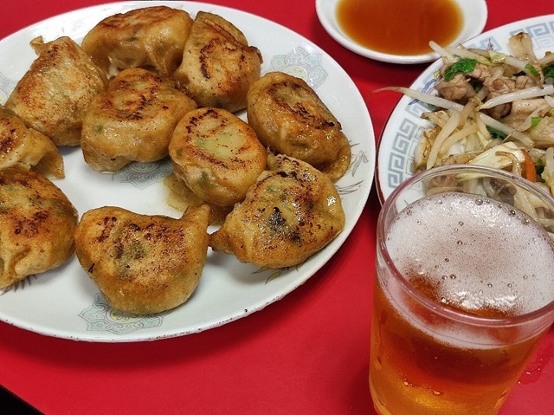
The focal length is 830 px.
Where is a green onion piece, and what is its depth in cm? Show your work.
Location: (460, 68)
Opposite edges: (444, 75), (476, 61)
Size in the image = √((476 − 444)² + (75 − 61)²) = 35 px
Real size ≈ 2.2 cm
Depth = focal length × real size / size in the image = 830 × 2.2 / 35 = 52.2 cm
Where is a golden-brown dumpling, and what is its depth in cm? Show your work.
Location: (143, 256)
Opposite edges: (75, 249), (203, 262)
Size in the image = √((203 − 75)² + (262 − 249)²) = 129 px
Real size ≈ 6.8 cm
Depth = focal length × real size / size in the image = 830 × 6.8 / 129 = 43.8 cm
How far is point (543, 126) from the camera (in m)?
0.49
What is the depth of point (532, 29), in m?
0.56
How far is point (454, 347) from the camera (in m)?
0.33
